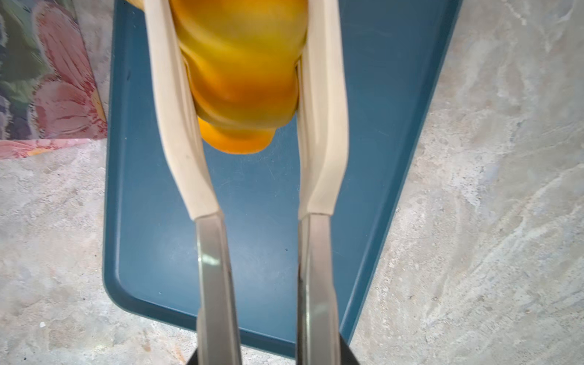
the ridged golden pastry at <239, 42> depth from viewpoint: 7.8 cm
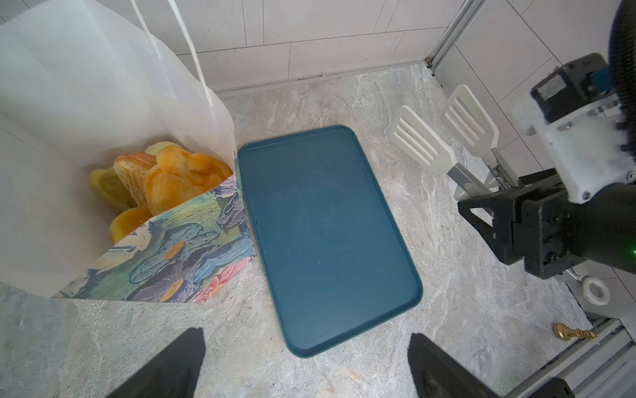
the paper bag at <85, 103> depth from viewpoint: 22.7 cm
